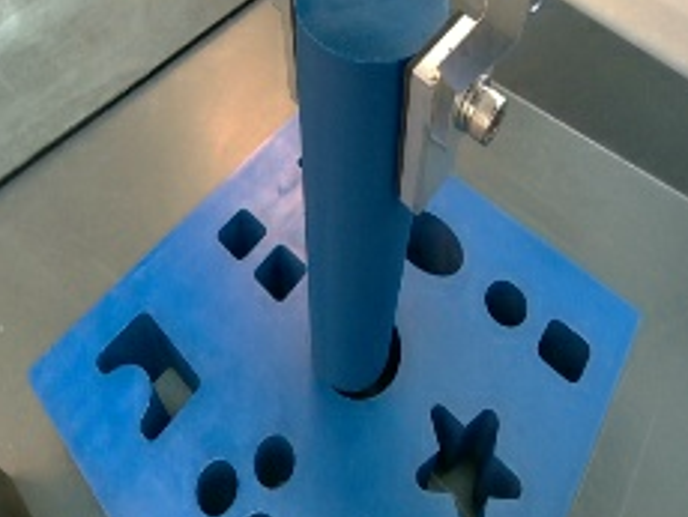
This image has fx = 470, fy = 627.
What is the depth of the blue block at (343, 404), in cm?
22.5
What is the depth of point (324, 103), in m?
0.114
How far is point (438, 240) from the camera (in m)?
0.291
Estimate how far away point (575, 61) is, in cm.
37.9
